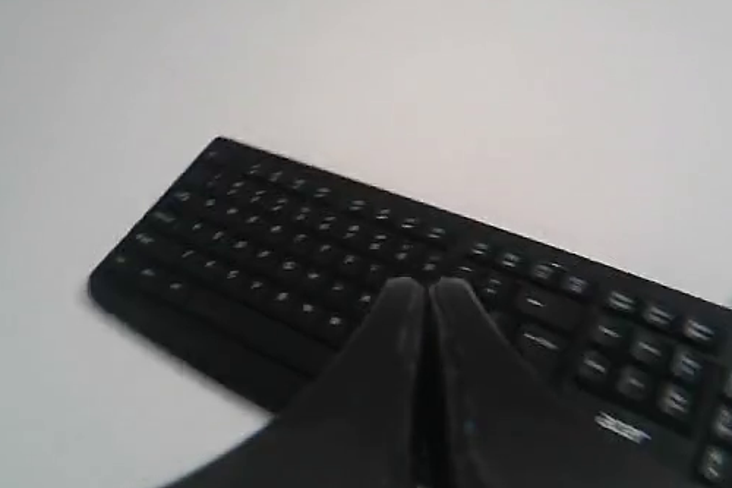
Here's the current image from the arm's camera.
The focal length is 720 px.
Query: How much space is there between your fingertips and the keyboard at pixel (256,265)?
Result: 330 mm
